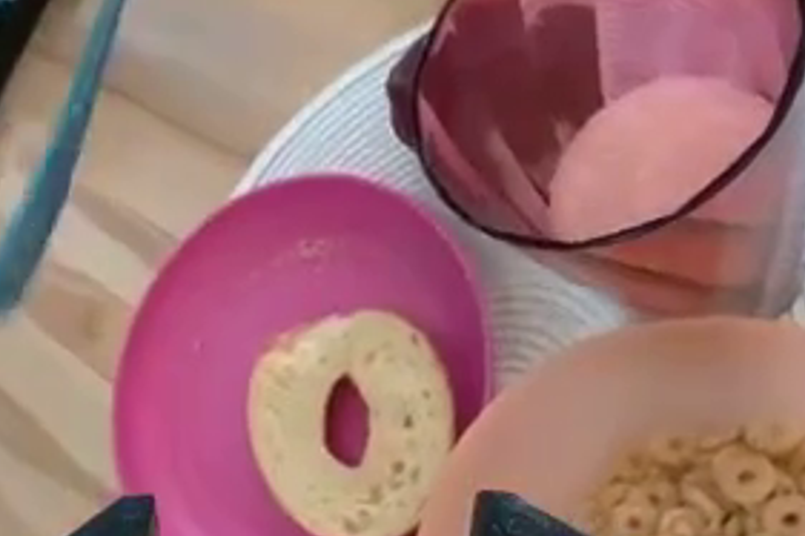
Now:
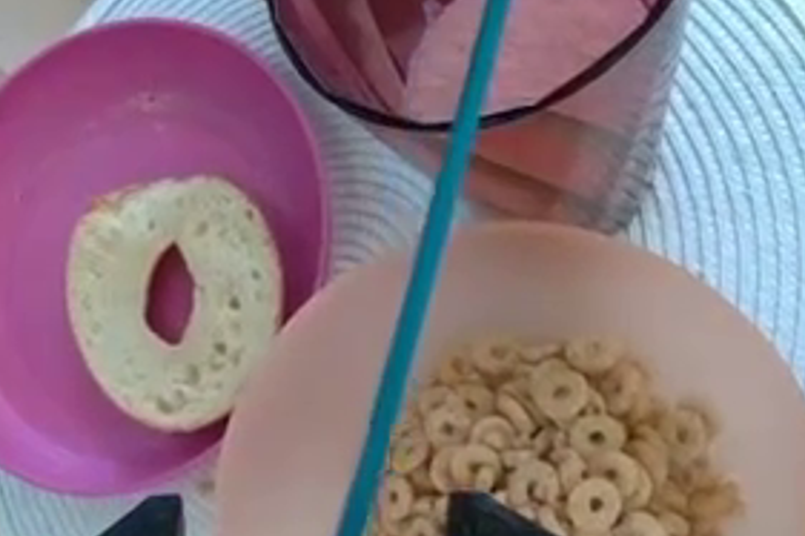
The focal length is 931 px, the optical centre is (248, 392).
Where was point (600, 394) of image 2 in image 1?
[788, 475]
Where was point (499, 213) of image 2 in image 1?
[658, 314]
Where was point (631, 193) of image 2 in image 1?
[790, 277]
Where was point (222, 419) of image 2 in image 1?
out of view
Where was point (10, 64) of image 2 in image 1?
[181, 231]
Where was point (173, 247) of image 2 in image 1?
[345, 378]
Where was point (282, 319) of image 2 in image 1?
[455, 434]
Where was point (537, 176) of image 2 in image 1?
[689, 276]
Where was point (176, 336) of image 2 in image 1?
[355, 459]
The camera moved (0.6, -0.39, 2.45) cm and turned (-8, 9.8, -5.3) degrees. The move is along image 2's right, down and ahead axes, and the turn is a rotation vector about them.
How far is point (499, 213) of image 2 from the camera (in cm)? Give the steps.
In image 1: (658, 314)
Lens distortion: small
With the camera's turn undone = (658, 314) rotated by (8, -9.8, 5.3) degrees = (496, 219)
Parallax in y = 219 - 213 = 6 px, too small to triangulate
Estimated depth ≈ 26.3 cm
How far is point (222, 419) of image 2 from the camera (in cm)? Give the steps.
In image 1: out of view, so can't triangulate
Estimated depth ≈ 35.0 cm
